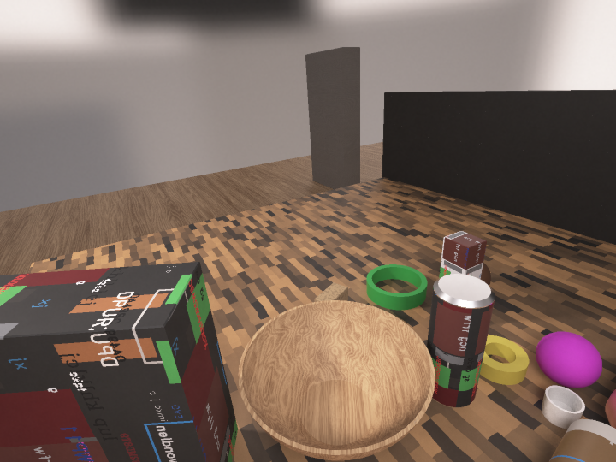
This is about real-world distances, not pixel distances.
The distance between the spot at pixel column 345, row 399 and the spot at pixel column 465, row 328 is 15 cm.
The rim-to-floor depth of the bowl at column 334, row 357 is 7 cm.
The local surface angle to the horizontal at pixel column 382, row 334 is 59°.
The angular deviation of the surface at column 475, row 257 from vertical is 0°.
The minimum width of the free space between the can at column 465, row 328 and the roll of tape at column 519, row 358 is 2 cm.
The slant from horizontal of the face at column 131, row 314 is 0°.
